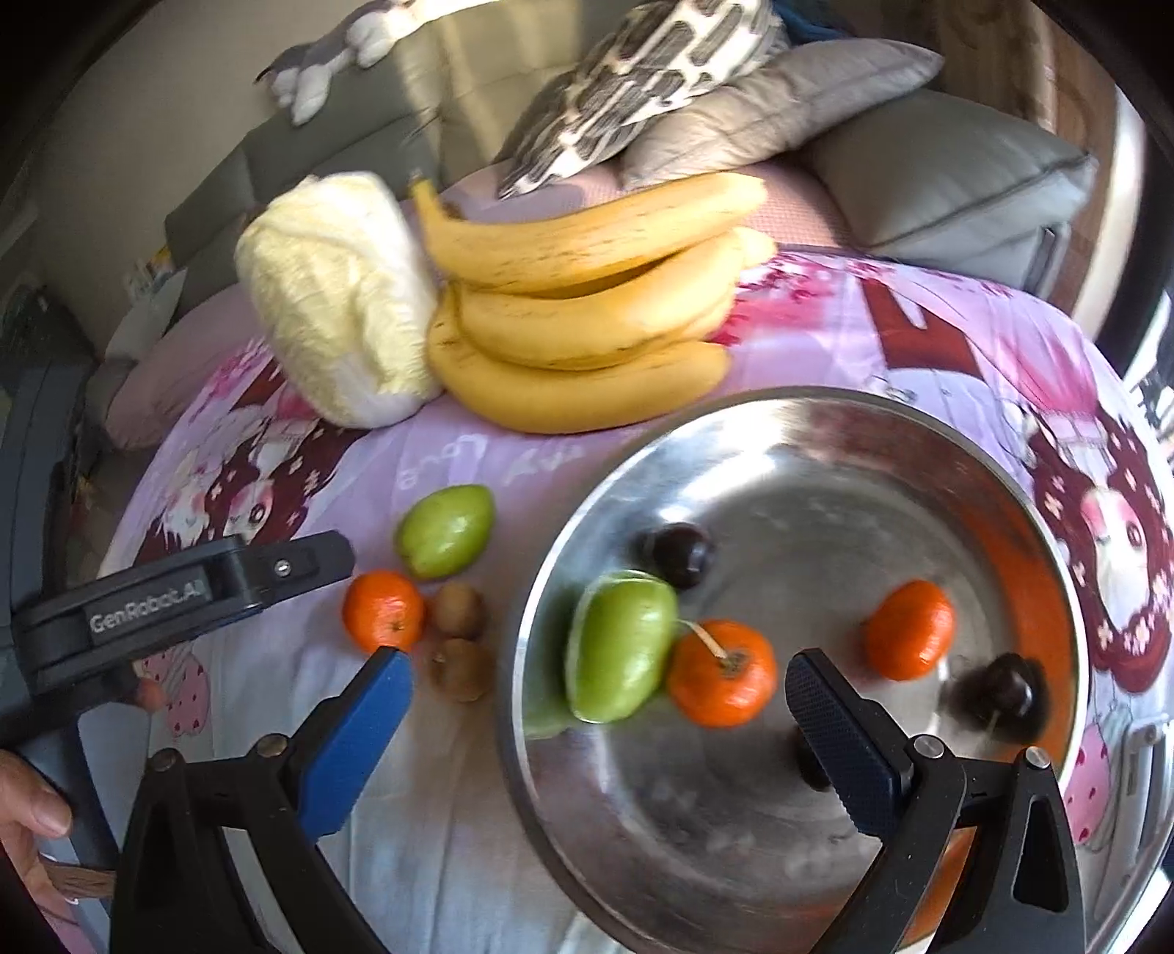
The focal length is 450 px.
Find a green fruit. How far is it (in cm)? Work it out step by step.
Location: (624, 646)
Opposite edges: (570, 625), (665, 672)
Apparent span = √((665 - 570)² + (672 - 625)²) = 106 px
Real span ≈ 3.6 cm
Distance = focal length · real span / apparent span = 450 · 3.6 / 106 = 15.3 cm
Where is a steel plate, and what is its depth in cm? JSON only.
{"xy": [822, 433], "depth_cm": 17.9}
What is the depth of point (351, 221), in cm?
15.2
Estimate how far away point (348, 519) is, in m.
0.235
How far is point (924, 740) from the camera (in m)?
0.061
